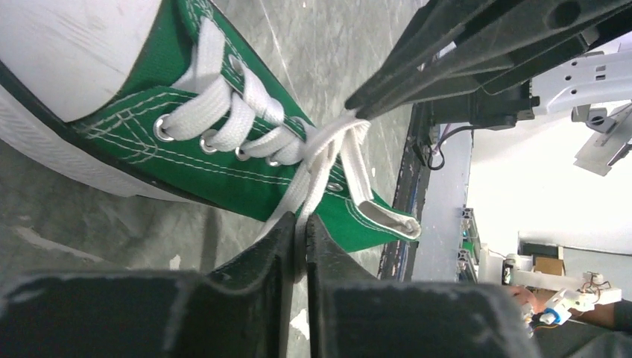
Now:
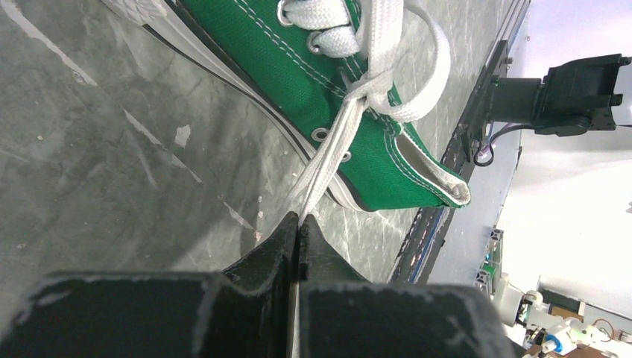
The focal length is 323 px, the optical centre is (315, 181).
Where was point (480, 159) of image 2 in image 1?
[433, 164]
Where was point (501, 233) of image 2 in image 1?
[471, 210]
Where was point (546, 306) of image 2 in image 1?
[530, 259]
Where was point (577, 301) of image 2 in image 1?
[556, 247]
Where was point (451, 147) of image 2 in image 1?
[405, 160]
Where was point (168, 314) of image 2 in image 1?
on the gripper
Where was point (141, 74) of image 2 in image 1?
[133, 235]
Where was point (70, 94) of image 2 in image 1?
hidden
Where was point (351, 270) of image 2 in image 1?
on the gripper
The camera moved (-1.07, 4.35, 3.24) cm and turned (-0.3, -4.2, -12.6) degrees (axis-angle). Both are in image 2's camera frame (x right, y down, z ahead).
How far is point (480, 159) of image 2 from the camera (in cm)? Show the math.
Match in image 1: (433, 164)
Lens distortion: small
Corrected for the turn = (433, 164) rotated by (0.3, 4.2, 12.6) degrees = (462, 191)
Disparity in y = 191 - 159 = 32 px
Pixels from centre = 191 - 181 = 10 px
Depth = (focal length · move down - pixels from centre · move ahead) / disparity = (323 · 4.35 - 10 · 3.24) / 32 = (1405.05 - 32.4) / 32 = 1372.65 / 32 = 42.9 cm
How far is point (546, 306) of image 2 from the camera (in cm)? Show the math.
Match in image 1: (530, 259)
Lens distortion: small
Corrected for the turn = (530, 259) rotated by (0.3, 4.2, 12.6) degrees = (542, 311)
Disparity in y = 311 - 306 = 5 px, too small to triangulate
Depth by eye ≈ 211.7 cm
